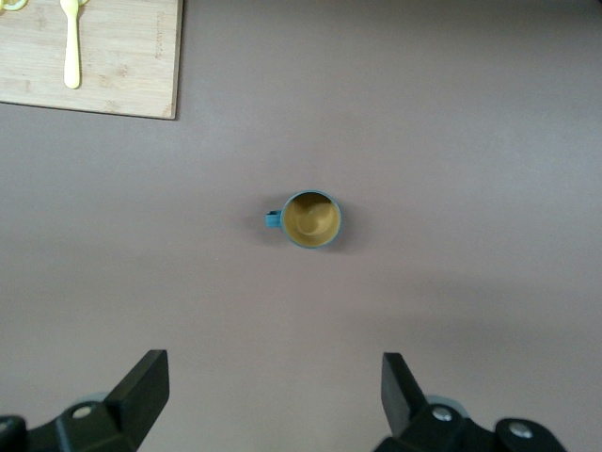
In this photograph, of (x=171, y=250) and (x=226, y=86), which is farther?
(x=171, y=250)

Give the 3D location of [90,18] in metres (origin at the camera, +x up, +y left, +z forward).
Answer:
(0.326, 0.332, 0.562)

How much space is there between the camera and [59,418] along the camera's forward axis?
102 millimetres

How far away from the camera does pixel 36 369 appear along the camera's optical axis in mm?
661

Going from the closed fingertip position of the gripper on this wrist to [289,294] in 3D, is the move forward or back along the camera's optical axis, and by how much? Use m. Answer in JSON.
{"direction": "forward", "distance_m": 0.455}

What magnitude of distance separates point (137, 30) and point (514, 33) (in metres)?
0.58

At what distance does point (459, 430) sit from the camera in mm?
98

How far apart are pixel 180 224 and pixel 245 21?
34.2 centimetres

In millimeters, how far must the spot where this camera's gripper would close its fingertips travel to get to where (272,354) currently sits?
500

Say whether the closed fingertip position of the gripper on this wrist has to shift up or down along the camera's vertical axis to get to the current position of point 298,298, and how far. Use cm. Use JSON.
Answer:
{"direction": "down", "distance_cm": 6.2}

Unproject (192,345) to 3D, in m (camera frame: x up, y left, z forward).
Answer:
(-0.207, 0.196, 0.640)

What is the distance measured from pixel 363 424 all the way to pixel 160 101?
0.65m

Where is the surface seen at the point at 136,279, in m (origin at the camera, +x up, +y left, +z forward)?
(-0.090, 0.289, 0.629)

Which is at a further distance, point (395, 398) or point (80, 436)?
point (395, 398)

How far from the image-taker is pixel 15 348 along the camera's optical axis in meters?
0.66

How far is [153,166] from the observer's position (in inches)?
23.70

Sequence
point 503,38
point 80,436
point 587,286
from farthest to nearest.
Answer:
point 587,286 > point 503,38 > point 80,436

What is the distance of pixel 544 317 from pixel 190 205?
620mm

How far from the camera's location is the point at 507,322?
1.989 feet

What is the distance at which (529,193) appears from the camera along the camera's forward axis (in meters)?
0.58

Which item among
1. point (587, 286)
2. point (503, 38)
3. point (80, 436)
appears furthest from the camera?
point (587, 286)

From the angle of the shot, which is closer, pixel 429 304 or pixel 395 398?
pixel 395 398

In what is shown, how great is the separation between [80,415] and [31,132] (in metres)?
0.67

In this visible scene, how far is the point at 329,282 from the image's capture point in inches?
24.13

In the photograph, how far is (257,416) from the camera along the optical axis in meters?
0.65

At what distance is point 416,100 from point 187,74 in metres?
0.36

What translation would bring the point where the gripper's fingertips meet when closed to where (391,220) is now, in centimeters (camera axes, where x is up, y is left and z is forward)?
(7.1, -15.5, 43.0)
